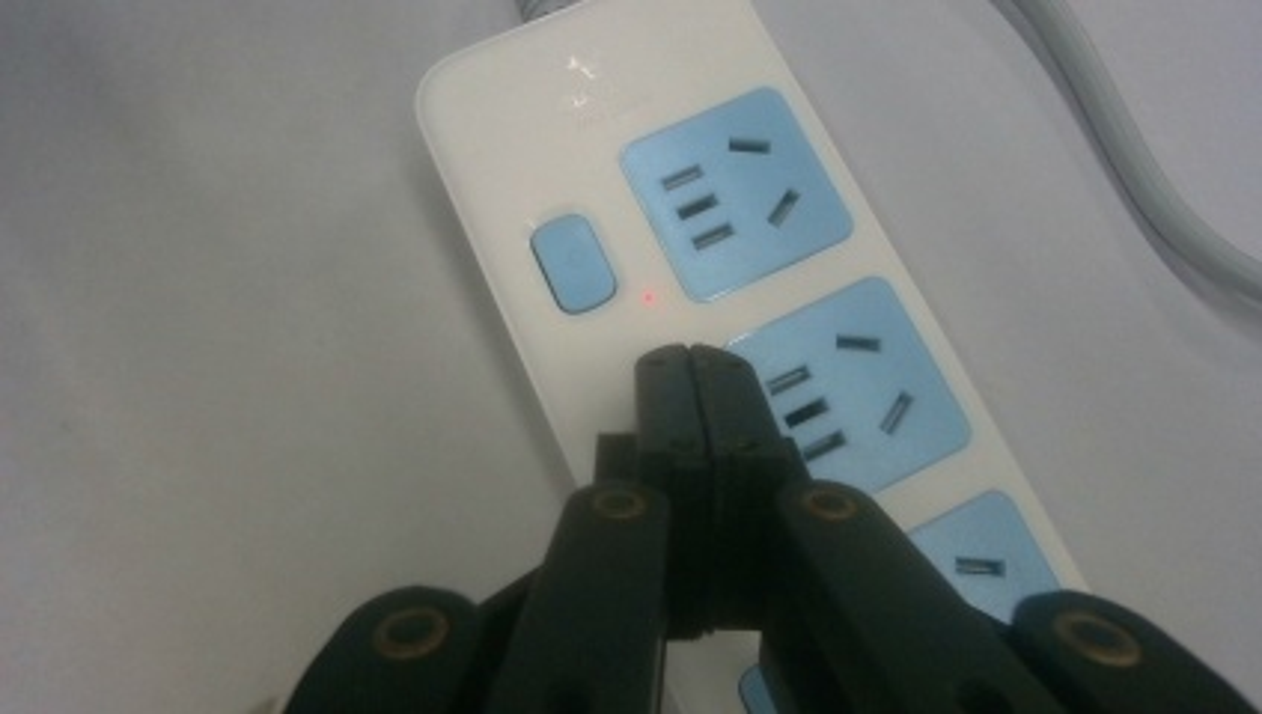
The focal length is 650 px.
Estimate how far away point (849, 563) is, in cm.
6.1
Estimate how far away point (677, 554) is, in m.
0.08
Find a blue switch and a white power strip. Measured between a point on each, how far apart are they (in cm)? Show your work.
Blue switch: at (567, 248), depth ≈ 11.8 cm
White power strip: at (668, 218), depth ≈ 11.9 cm
Difference across the image ≈ 1.9 cm
Depth difference = 11.9 - 11.8 = 0.1 cm
Distance = sqrt(difference across the image^2 + depth difference^2) = sqrt(1.9^2 + 0.1^2) = 1.9 cm
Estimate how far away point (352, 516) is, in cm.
13.6
